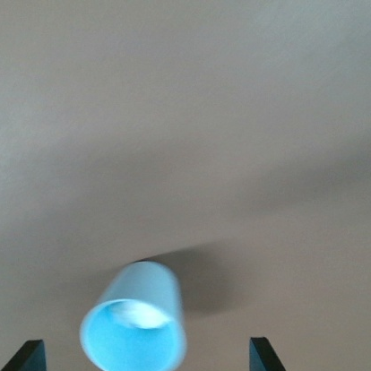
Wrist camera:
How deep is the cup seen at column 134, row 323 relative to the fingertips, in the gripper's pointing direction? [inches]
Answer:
5.4
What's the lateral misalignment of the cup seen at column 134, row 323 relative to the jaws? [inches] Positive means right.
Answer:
-0.8
